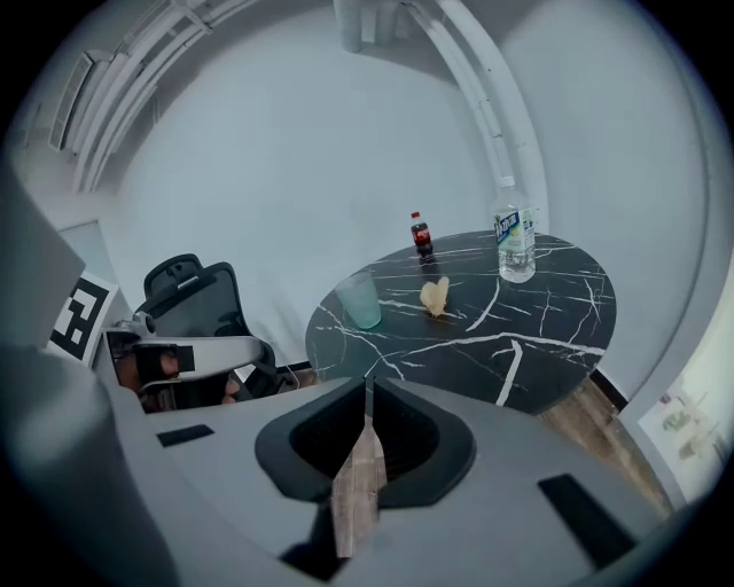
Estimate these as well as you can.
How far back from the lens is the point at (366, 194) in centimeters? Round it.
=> 87
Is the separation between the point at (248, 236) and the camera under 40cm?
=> No.
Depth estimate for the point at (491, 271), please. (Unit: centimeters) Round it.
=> 36
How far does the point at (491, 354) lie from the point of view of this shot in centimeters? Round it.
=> 19
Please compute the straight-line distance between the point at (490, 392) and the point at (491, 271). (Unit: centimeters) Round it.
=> 31
